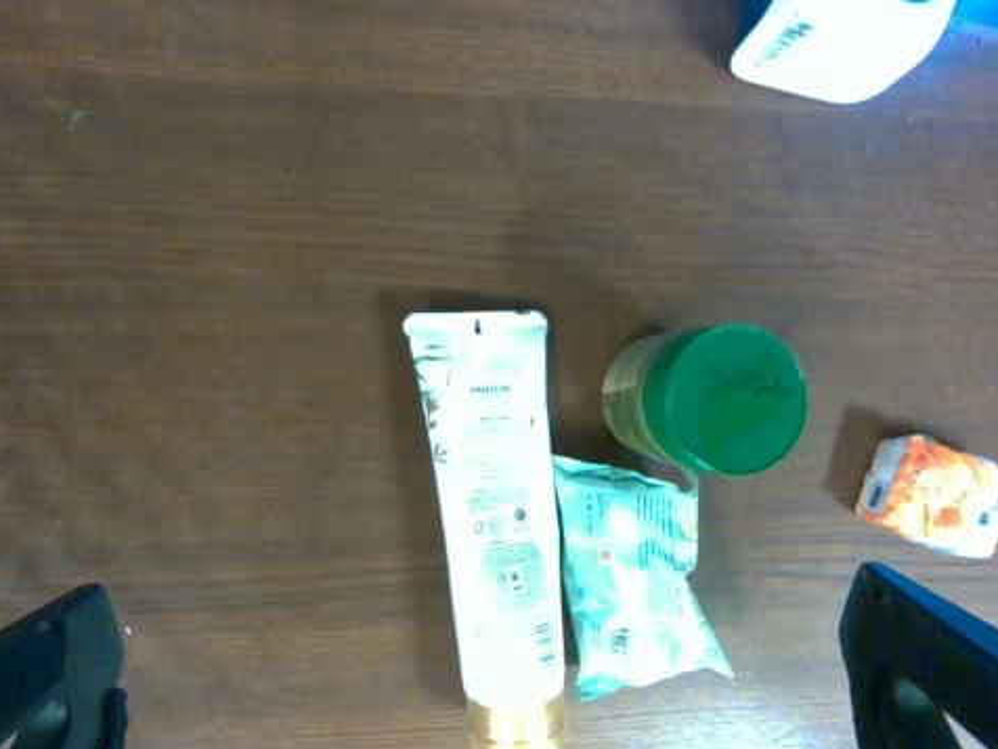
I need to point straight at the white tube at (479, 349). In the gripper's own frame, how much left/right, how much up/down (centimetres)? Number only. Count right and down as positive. (1, 6)
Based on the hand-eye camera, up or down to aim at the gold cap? down
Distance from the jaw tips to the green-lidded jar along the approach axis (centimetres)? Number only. 19
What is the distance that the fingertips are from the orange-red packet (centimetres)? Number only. 37
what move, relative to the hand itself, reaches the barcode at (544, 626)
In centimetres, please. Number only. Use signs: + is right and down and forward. (4, 18, 17)
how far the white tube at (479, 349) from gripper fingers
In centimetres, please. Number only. 25
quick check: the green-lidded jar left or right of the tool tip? right
